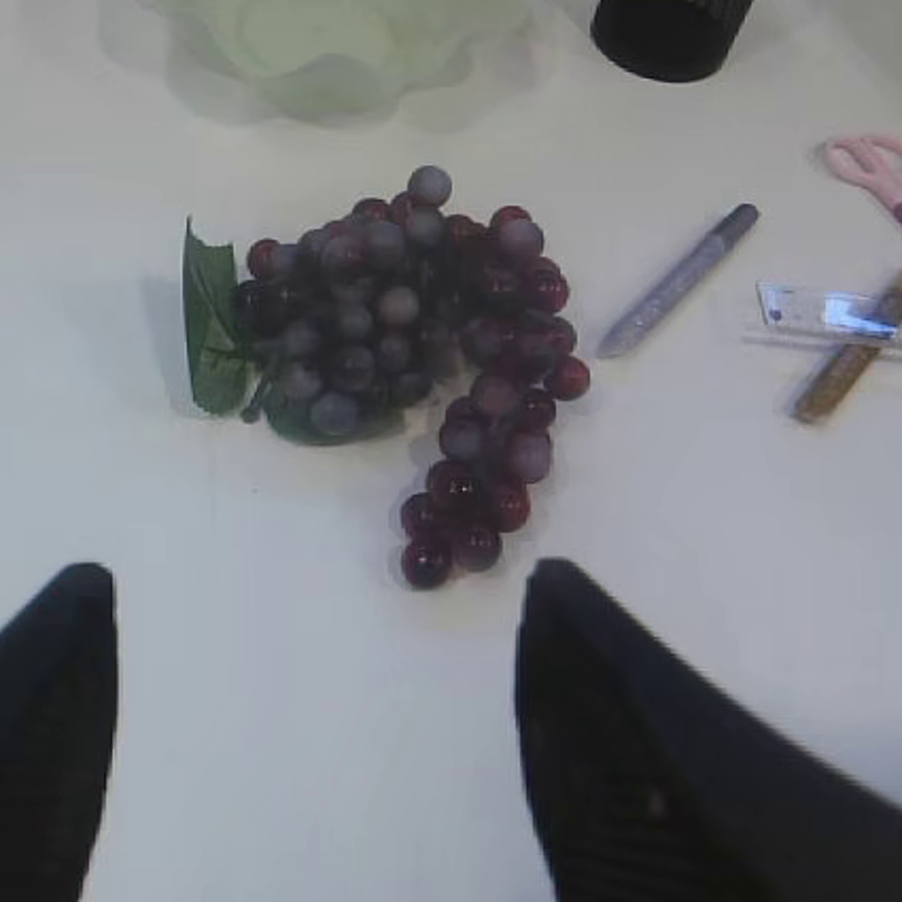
Input: Is 0.22 metres more than the distance from the fingertips to the grape located at <431, 185>?
Output: No
Input: I need to know whether the silver glue pen is less than 0.9 metres from the hand's fingertips.
Output: Yes
